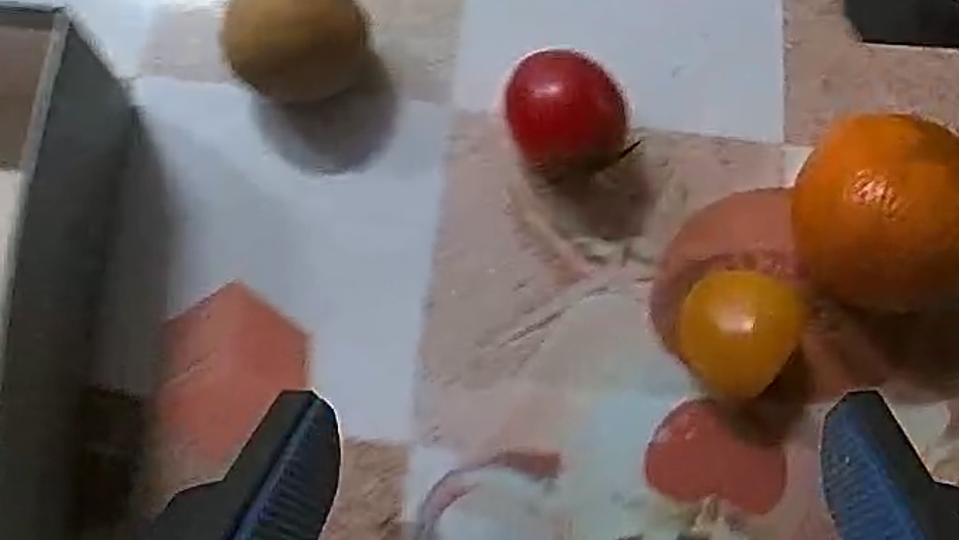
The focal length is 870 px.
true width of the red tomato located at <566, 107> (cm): 2.1
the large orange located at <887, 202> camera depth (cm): 13.9
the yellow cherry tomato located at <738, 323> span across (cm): 2.1
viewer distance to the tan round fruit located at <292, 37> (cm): 14.5
